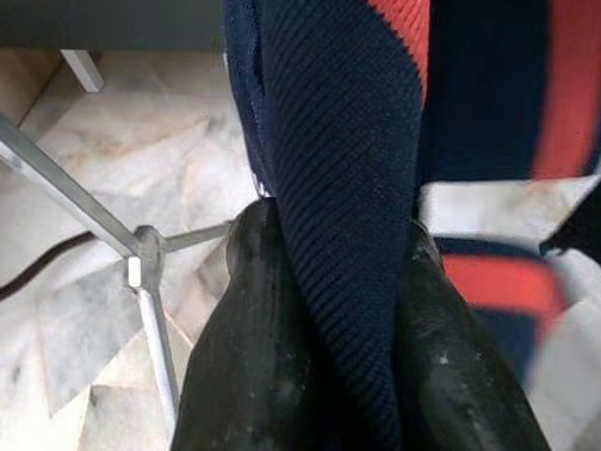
Point (373, 259) is at a depth of 6 cm.
Seen from the camera, point (563, 427) lies at a depth of 72 cm.
Of point (84, 360) and point (104, 222), the one in front from the camera's view is point (104, 222).
The vector from point (161, 436) to point (438, 313) has a length of 81 cm.
